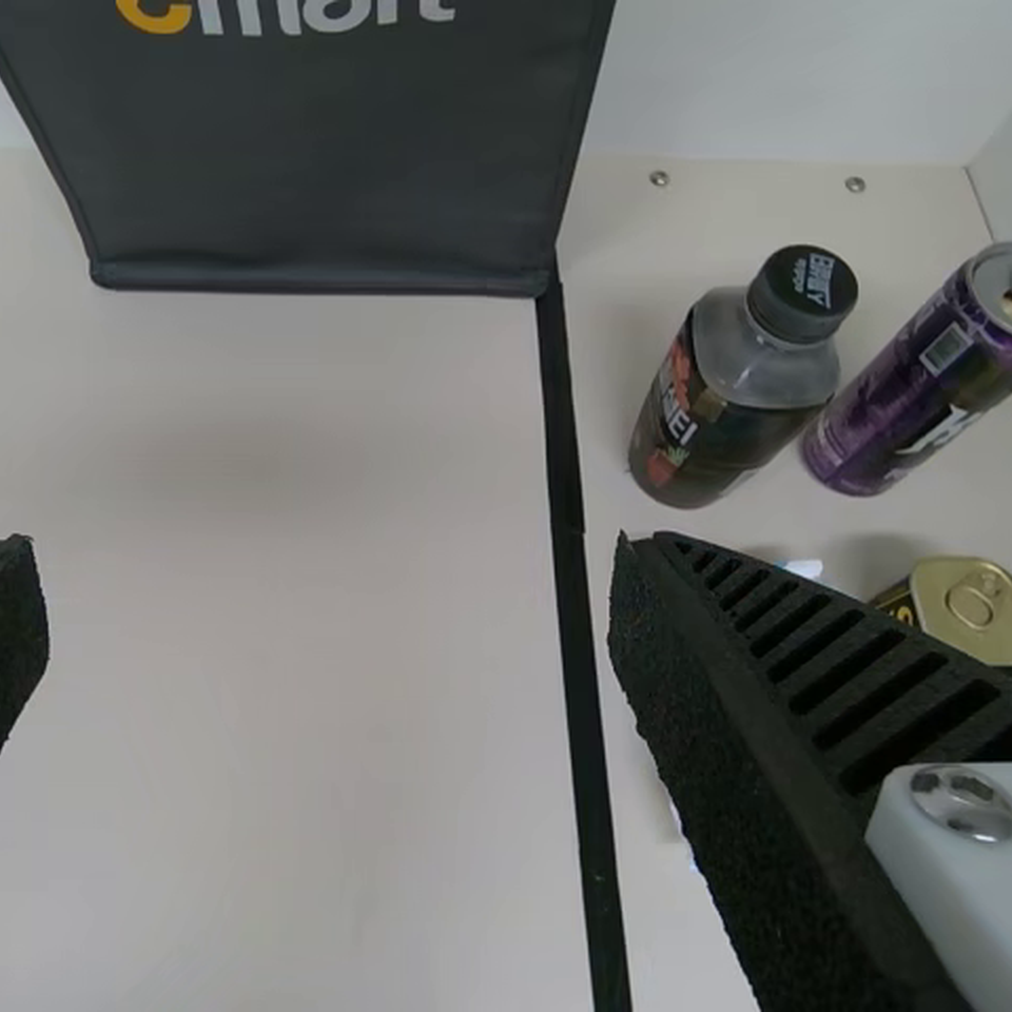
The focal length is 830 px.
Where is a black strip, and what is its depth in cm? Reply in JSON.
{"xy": [557, 380], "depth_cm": 52.1}
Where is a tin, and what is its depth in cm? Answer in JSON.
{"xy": [964, 601], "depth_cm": 42.2}
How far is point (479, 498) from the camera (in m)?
0.485
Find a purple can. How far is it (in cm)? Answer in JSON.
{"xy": [987, 332], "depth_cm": 36.4}
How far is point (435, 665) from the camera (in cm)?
44.3
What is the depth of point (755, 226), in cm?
57.9
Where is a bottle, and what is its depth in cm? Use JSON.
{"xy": [749, 374], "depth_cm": 37.2}
